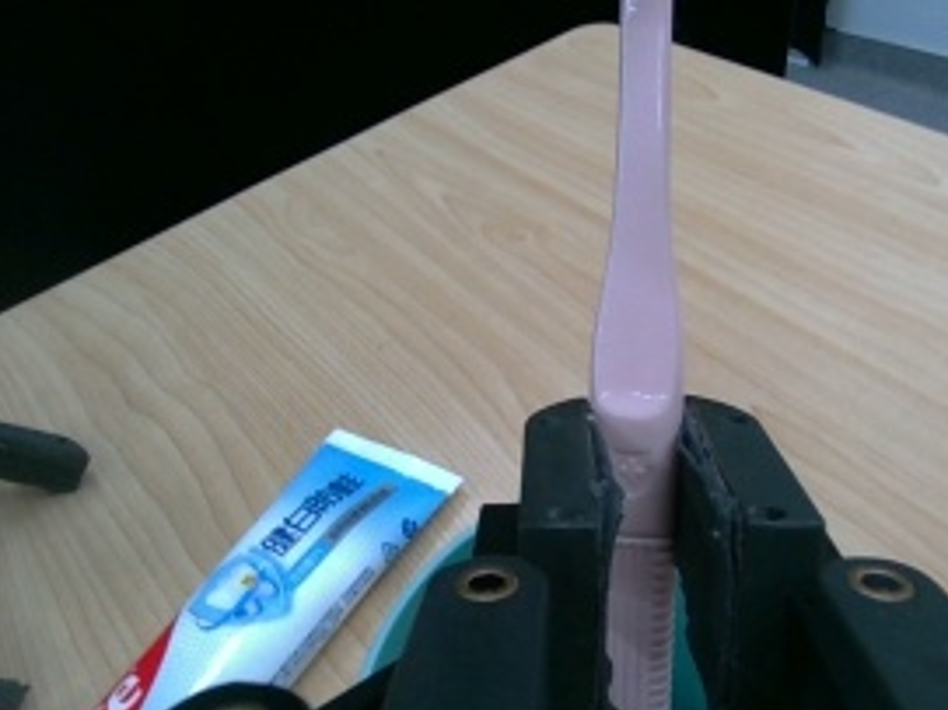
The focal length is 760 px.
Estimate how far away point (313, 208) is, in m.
0.42
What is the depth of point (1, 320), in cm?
39.1
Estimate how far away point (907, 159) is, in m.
0.38
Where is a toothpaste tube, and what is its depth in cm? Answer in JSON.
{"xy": [264, 613], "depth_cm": 22.7}
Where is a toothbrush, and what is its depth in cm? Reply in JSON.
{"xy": [617, 389], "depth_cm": 9.2}
